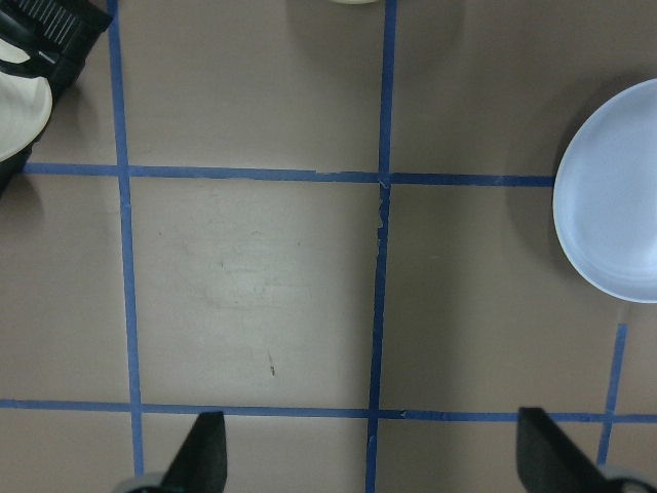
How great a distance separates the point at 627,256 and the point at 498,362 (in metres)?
0.158

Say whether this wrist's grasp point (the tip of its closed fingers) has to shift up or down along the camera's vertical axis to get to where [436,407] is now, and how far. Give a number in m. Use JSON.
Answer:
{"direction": "down", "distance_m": 0.104}

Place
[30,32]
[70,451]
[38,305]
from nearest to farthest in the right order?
1. [30,32]
2. [38,305]
3. [70,451]

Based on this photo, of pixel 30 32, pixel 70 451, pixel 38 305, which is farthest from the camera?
pixel 70 451

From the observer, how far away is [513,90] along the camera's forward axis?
42.2 cm

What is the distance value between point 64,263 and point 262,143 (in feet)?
0.731

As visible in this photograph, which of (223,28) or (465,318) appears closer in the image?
(223,28)

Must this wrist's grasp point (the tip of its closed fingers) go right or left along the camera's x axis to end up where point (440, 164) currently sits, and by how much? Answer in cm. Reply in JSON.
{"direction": "right", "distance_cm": 8.8}

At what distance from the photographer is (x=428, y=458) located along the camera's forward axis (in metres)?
0.496

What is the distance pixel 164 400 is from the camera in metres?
0.483

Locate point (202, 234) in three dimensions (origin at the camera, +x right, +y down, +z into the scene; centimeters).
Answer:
(-12.1, -1.3, 44.9)

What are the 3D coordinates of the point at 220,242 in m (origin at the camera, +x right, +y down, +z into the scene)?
(-0.105, -0.005, 0.450)

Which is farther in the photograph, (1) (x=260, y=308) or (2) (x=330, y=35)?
(1) (x=260, y=308)

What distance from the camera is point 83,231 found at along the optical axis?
1.470 ft

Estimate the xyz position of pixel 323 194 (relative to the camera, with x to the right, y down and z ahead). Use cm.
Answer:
(-0.7, -5.0, 44.1)

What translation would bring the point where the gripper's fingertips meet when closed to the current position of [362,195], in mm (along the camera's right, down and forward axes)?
(17, -106, 281)

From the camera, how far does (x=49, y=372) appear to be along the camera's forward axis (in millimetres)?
477

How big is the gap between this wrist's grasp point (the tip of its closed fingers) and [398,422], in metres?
0.354

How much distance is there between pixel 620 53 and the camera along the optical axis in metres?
0.416

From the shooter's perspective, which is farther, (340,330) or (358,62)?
(340,330)

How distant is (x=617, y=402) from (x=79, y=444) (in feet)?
1.822

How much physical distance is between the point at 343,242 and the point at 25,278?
0.308m

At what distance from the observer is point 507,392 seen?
481 mm

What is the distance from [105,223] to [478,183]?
35.0 centimetres

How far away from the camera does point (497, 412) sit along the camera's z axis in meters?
0.486

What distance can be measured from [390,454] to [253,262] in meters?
0.246

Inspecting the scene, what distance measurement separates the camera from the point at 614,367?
47.6 cm
